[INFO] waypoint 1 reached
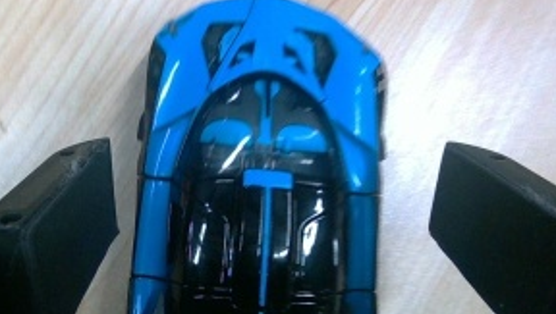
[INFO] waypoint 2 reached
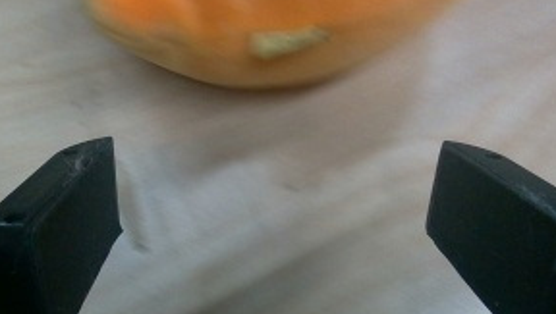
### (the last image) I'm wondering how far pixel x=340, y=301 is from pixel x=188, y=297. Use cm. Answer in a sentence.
In the real scene, pixel x=188, y=297 and pixel x=340, y=301 are separated by 4.8 cm, point to point.

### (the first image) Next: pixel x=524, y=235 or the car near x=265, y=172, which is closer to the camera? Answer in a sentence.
Between pixel x=524, y=235 and the car near x=265, y=172, the lens is nearest to pixel x=524, y=235.

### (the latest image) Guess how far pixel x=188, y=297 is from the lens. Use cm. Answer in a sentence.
The camera is separated from pixel x=188, y=297 by 13.3 cm.

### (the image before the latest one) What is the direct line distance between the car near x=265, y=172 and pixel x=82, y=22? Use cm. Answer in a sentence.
Going straight from the car near x=265, y=172 to pixel x=82, y=22 covers 8.7 cm.

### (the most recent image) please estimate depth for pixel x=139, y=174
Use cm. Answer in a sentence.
The estimated depth of pixel x=139, y=174 from the camera is 14.9 cm.

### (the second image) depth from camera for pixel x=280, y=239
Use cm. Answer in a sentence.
From where the picture was taken, pixel x=280, y=239 is about 14.1 cm away.

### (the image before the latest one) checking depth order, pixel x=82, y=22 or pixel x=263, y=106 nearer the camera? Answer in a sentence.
Depth-wise, of pixel x=82, y=22 and pixel x=263, y=106, the nearer is pixel x=263, y=106.

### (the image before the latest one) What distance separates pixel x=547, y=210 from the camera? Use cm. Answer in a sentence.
The z-distance from the camera to pixel x=547, y=210 is 7.3 cm.

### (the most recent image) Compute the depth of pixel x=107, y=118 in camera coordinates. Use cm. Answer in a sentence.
The distance from the camera to pixel x=107, y=118 comes out to 15.8 cm.

